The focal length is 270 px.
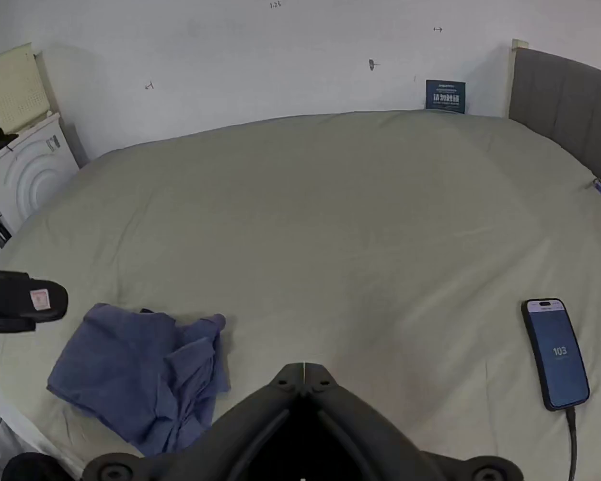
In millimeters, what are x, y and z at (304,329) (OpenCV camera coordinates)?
(4, 105, 311)

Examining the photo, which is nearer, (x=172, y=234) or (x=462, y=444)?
(x=462, y=444)

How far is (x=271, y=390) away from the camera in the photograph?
79 mm

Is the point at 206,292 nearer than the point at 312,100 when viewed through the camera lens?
Yes

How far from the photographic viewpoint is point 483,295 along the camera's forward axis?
297mm

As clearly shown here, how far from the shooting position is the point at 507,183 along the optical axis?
459 millimetres

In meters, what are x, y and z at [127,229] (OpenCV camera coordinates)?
(-0.393, -0.025, 0.540)

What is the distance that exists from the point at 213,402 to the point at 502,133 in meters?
0.997

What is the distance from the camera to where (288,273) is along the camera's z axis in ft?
1.247

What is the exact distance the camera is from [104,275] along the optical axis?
43.4 cm

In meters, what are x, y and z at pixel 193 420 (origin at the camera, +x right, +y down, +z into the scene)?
(-0.110, 0.181, 0.225)

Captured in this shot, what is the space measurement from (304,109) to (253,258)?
0.871 m

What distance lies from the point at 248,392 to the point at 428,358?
198 mm

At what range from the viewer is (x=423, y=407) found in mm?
220

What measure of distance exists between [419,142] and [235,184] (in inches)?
19.58

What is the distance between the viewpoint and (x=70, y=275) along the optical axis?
0.449 meters

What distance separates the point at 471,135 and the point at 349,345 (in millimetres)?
747

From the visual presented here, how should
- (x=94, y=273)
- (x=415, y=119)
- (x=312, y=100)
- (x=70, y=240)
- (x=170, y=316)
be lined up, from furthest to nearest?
(x=312, y=100), (x=415, y=119), (x=70, y=240), (x=94, y=273), (x=170, y=316)

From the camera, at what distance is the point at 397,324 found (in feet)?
0.965

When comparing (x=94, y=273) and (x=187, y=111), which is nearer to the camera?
(x=94, y=273)

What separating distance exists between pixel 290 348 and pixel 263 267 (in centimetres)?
13.8

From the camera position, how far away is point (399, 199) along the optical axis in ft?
1.548

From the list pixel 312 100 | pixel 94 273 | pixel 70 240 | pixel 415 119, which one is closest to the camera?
pixel 94 273
